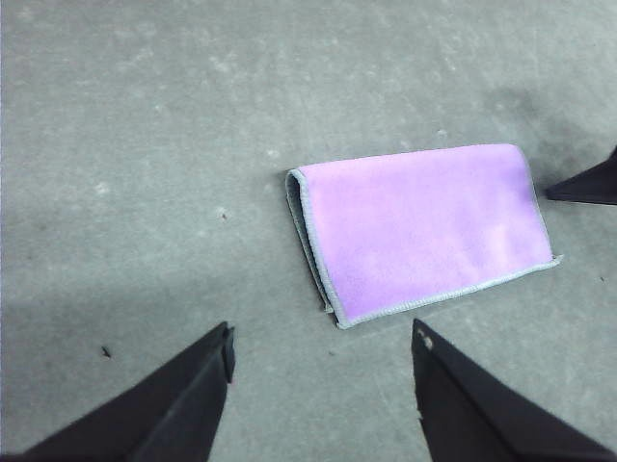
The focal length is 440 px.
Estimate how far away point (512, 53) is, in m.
0.523
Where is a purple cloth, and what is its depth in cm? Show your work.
Location: (410, 230)
Opposite edges: (401, 154), (442, 298)
Size in pixels = √((442 − 401)² + (298 − 154)²) = 150 px
True size ≈ 12.7 cm
Depth = focal length × true size ÷ size in pixels = 440 × 12.7 ÷ 150 = 37.3 cm
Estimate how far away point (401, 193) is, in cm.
36.4
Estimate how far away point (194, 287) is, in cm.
29.1
